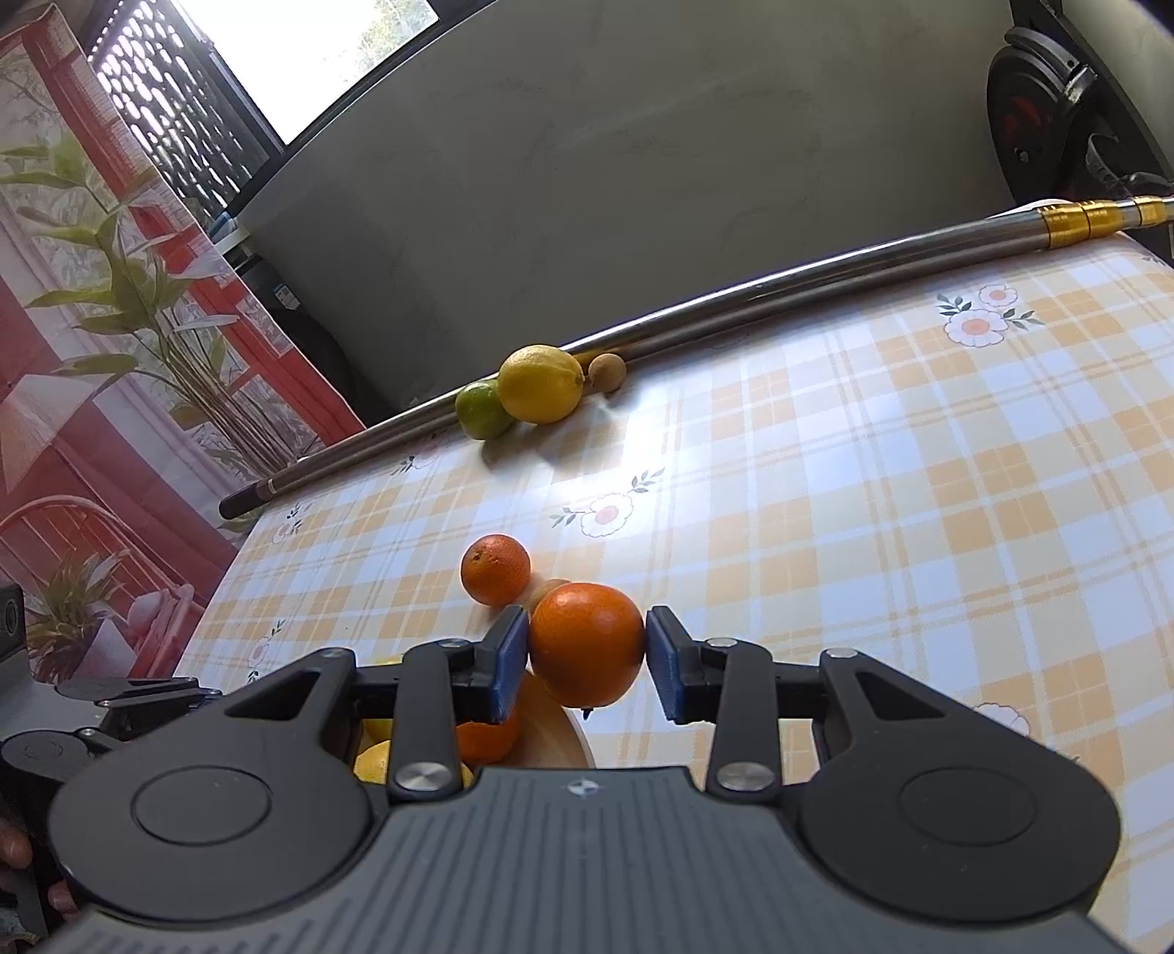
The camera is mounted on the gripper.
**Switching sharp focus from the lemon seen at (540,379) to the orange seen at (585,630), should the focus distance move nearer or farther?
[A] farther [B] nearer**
B

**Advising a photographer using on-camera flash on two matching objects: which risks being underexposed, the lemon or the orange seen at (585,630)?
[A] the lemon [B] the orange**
A

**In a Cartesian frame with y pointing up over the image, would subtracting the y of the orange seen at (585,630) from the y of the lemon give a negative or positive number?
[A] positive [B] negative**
A

